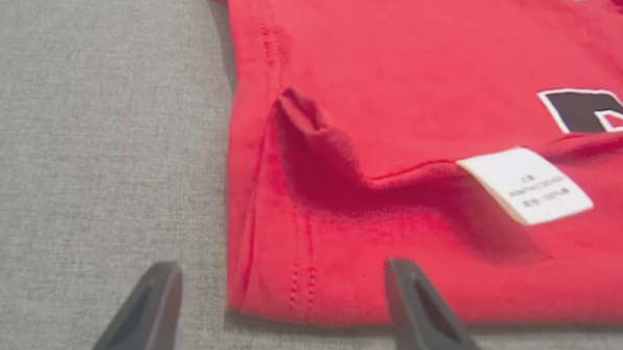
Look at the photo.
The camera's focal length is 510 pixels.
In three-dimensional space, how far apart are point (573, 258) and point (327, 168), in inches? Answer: 3.4 in
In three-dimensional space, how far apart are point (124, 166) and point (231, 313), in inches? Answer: 2.7 in
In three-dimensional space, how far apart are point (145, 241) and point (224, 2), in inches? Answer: 6.4 in
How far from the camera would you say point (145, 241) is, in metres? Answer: 0.155 m
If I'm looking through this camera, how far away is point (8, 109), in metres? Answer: 0.192 m
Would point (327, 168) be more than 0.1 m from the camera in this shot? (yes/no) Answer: Yes
